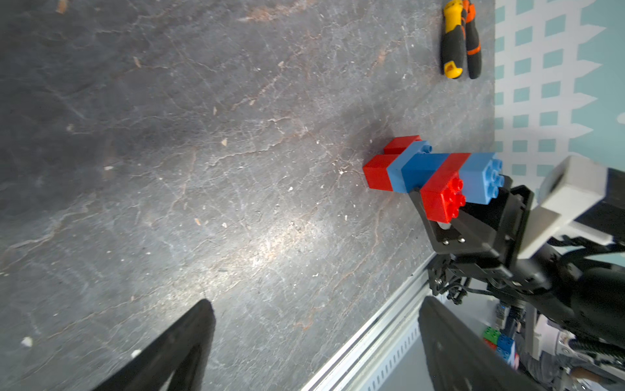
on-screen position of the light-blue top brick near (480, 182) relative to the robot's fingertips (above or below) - above
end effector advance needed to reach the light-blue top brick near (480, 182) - 11.0 cm
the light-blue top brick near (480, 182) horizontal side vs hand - right
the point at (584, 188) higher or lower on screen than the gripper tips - higher
